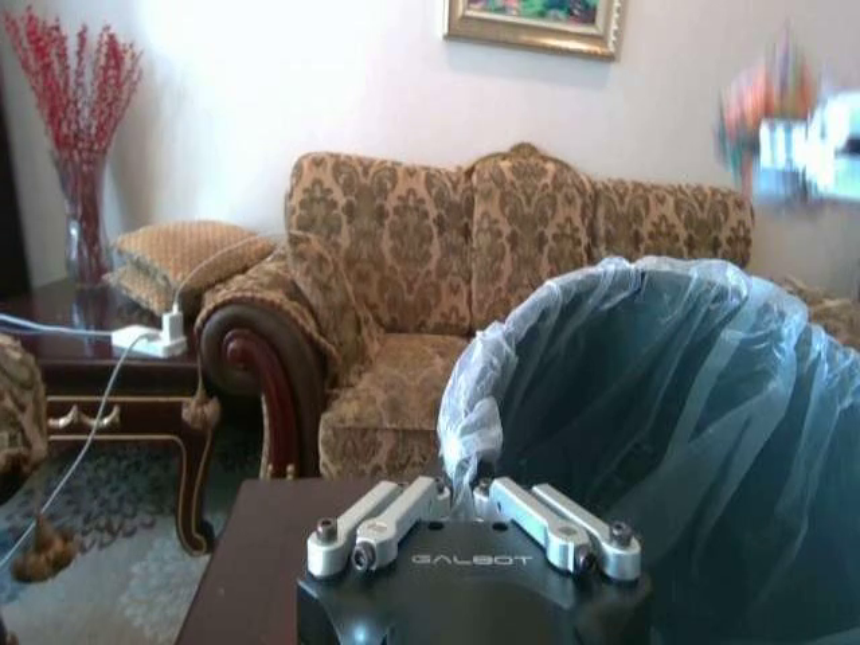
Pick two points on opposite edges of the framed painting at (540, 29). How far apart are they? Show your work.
Physical size: about 83.4 cm
Edges: (445, 29), (620, 29)
Apparent size = 620 - 445 = 175 px
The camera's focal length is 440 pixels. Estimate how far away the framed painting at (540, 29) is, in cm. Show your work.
Distance from the camera = focal length * physical size / apparent size = 440 * 83.4 / 175 = 209.7 cm
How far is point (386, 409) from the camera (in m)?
1.236
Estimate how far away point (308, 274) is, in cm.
130.0
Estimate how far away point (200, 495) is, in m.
1.314
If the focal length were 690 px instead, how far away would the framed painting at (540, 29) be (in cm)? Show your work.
Distance from the camera = focal length * physical size / apparent size = 690 * 83.4 / 175 = 328.8 cm
